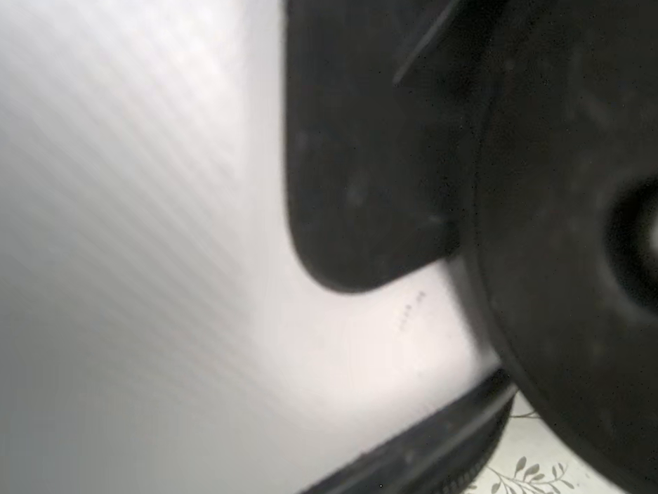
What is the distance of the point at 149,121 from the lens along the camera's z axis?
0.044 m

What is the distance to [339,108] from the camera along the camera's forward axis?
52mm

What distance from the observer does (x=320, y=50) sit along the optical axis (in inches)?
1.95

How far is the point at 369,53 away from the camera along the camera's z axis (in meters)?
0.052

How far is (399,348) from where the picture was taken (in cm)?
6.5

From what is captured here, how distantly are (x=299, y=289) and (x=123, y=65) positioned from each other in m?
0.024

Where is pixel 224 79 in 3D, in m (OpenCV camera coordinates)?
(-0.008, -0.013, 0.046)

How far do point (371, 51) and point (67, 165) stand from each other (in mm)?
30

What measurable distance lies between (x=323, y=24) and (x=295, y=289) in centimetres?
2.5

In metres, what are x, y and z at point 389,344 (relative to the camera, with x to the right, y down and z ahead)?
(0.009, 0.013, 0.064)

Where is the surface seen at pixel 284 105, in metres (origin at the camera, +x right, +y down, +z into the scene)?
(-0.004, -0.012, 0.050)

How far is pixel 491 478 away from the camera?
218mm

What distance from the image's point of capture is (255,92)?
0.048 meters

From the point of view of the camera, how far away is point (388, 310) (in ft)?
0.205

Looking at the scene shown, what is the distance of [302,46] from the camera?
0.049 m

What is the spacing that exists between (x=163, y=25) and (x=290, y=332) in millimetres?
29
